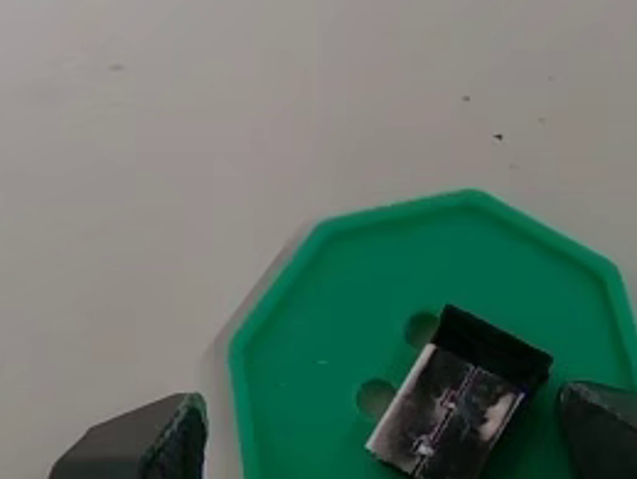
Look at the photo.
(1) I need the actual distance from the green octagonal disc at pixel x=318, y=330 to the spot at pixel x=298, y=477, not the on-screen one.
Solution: 0.018 m
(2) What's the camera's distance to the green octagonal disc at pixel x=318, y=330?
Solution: 0.113 m
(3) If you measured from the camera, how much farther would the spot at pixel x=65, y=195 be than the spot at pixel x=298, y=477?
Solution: 0.025 m
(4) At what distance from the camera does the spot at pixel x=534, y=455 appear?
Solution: 0.102 m
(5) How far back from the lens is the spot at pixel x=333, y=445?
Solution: 0.106 m
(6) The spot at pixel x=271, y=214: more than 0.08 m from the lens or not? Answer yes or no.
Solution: yes
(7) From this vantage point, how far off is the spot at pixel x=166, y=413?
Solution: 0.085 m
